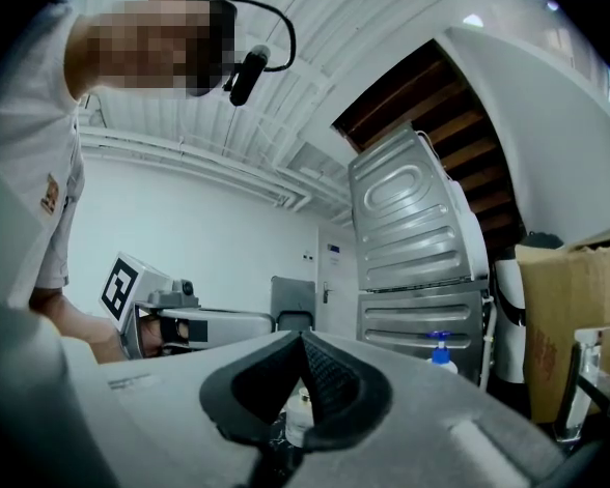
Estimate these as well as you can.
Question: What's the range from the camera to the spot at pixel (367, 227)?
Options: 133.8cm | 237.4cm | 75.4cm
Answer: 75.4cm

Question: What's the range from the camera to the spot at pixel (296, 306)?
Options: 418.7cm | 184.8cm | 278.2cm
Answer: 184.8cm

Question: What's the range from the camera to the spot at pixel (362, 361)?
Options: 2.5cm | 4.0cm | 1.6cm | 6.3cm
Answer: 6.3cm

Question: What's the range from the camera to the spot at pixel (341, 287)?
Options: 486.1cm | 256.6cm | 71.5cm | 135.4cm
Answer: 256.6cm

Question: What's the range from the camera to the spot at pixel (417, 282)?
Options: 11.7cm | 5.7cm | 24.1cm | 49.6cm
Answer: 49.6cm

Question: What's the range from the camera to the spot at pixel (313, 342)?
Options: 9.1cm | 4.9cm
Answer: 9.1cm

